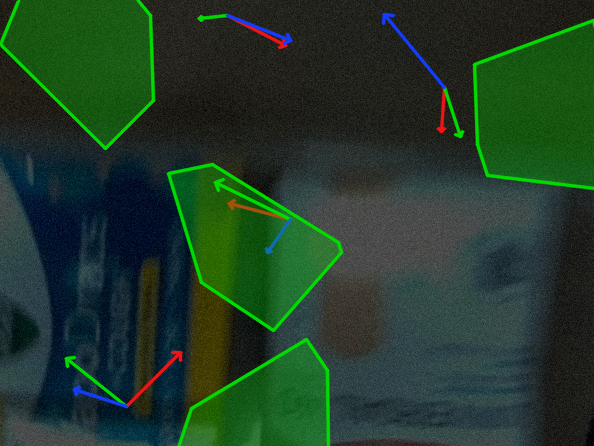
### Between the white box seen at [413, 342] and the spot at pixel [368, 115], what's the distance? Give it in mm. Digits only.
75

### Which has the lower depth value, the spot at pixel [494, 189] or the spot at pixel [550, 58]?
spot at pixel [494, 189]

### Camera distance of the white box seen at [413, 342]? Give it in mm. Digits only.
225

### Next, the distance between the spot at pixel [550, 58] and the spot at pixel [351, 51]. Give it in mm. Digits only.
64

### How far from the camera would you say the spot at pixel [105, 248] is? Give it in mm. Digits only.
220

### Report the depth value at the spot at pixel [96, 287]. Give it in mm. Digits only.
222

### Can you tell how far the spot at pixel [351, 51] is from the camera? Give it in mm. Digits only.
251

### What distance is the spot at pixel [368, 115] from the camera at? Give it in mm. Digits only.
255

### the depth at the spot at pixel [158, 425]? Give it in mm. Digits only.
231

